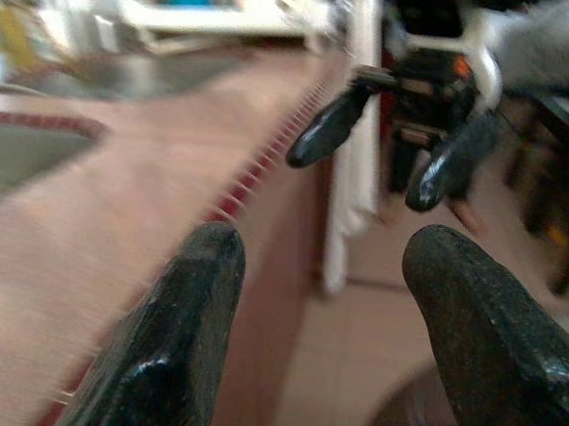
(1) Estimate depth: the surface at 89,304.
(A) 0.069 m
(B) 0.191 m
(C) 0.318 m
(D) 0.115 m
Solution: B
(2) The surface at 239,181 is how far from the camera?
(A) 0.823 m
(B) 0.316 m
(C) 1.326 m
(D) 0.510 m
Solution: B
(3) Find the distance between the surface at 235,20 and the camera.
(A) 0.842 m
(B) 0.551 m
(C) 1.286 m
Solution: A
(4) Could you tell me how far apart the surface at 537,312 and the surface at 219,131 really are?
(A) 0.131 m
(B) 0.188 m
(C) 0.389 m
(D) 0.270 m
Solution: C
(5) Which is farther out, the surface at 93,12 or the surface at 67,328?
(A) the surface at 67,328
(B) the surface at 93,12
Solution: B
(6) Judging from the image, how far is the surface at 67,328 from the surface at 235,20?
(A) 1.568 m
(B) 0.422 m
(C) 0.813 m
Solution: C
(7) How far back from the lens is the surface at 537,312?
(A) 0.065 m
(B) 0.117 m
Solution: A
